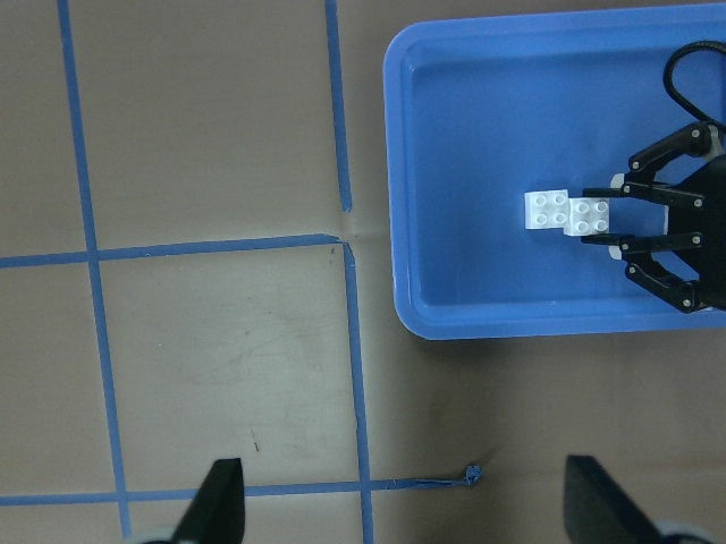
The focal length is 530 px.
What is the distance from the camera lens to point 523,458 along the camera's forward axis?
19.59 inches

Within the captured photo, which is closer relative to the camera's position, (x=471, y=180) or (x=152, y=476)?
(x=471, y=180)

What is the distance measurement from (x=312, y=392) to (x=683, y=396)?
34.4 cm

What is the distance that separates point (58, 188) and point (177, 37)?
0.18 m

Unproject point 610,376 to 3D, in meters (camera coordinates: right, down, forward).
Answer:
(0.226, 0.095, 0.486)

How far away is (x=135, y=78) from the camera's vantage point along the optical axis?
18.68 inches

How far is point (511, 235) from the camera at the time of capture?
475 millimetres

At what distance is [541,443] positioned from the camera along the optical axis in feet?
1.62

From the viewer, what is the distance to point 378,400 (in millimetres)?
498

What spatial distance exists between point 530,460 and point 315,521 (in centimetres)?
21.5

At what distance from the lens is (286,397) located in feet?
1.64

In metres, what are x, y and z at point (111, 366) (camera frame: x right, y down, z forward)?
(-0.244, 0.089, 0.504)

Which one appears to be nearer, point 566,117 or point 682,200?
point 682,200

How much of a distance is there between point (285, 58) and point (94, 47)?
0.17m

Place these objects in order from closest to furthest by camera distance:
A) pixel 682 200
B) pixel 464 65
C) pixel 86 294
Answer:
pixel 682 200
pixel 464 65
pixel 86 294

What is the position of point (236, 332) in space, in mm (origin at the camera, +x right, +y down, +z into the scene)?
(-122, 55, 496)

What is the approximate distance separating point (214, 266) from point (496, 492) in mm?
342

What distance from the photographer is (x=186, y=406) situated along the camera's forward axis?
506mm

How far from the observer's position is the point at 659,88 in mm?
456

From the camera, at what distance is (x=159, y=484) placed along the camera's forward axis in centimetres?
51.5

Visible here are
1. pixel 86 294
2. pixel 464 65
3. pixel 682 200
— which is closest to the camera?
pixel 682 200

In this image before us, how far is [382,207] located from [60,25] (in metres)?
0.33
